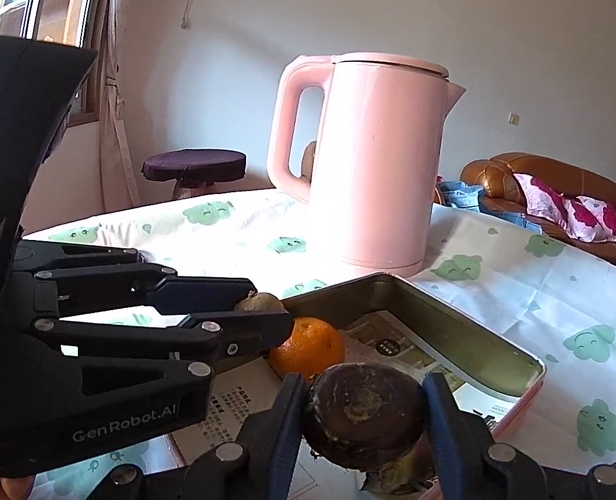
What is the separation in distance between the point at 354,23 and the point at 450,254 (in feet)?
7.676

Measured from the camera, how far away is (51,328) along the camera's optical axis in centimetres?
9.1

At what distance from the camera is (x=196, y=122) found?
2.305 m

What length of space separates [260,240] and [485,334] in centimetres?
29.3

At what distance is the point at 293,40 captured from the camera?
7.094 feet

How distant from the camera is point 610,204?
241.4cm

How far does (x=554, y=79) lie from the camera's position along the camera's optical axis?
233.6 cm

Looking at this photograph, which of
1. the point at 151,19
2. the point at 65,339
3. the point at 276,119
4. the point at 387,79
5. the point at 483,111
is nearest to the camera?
the point at 65,339

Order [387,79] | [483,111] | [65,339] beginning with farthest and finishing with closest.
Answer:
[483,111]
[387,79]
[65,339]

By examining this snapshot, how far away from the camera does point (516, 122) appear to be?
2479 millimetres

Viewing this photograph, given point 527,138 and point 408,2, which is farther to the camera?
point 527,138

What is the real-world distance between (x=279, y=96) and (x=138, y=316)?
0.878 ft

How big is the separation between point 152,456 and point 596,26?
13.221 ft

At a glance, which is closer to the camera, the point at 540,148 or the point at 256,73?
the point at 256,73

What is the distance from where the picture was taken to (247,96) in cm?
228.5

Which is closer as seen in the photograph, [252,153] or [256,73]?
[256,73]

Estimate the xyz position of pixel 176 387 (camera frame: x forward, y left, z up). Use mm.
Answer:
(92, 38, -37)

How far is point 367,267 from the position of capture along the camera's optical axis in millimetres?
370

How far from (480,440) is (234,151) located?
2.283m

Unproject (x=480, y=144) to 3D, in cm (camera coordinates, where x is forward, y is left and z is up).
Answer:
(253.3, -131.6, 86.7)

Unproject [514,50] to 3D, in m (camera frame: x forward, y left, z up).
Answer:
(2.240, -1.559, 1.673)

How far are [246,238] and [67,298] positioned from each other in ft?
1.038

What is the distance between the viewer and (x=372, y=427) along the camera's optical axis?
9.3 centimetres
